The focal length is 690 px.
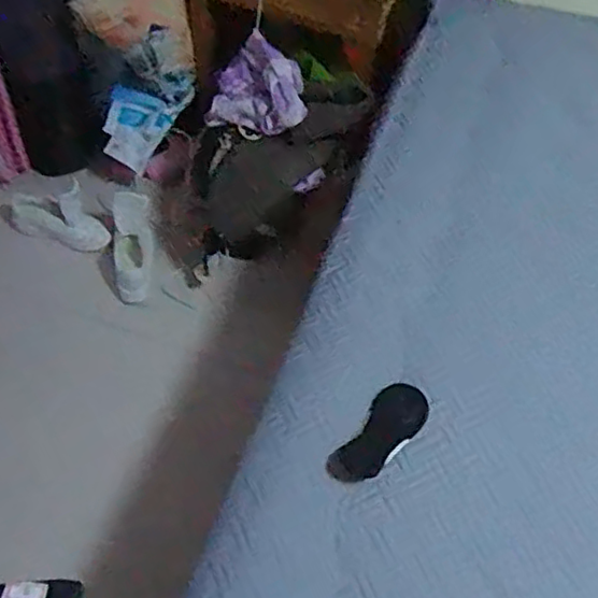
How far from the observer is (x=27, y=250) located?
1844 millimetres

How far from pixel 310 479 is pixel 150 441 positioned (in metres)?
0.849

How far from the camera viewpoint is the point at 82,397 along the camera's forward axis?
175.4 cm

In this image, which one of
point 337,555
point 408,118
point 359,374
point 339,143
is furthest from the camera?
point 339,143

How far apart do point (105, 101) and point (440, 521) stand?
1.488 metres

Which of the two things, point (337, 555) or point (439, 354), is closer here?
point (337, 555)

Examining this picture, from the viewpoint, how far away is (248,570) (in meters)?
0.954

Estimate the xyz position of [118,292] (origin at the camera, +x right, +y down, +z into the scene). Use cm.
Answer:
(-47.7, -1.8, 181.5)

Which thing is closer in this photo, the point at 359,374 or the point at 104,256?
the point at 359,374

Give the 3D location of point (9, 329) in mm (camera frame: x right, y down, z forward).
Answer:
(-760, 80, 1796)

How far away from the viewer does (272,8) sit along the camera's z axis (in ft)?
5.289

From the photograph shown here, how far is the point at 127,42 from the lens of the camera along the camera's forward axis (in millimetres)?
1798

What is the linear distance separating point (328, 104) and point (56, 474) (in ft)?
3.772

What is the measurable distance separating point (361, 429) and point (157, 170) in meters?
1.165

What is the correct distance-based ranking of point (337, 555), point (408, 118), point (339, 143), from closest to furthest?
point (337, 555)
point (408, 118)
point (339, 143)

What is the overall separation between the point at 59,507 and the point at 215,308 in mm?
629

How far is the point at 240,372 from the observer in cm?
177.1

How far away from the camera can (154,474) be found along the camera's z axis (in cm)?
176.0

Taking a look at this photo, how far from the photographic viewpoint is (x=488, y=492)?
1033 millimetres

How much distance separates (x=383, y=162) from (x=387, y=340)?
448mm

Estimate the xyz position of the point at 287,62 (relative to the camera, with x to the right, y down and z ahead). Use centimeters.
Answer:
(-2.8, -57.7, 168.0)

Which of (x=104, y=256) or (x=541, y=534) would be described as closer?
(x=541, y=534)

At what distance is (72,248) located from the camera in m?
1.864
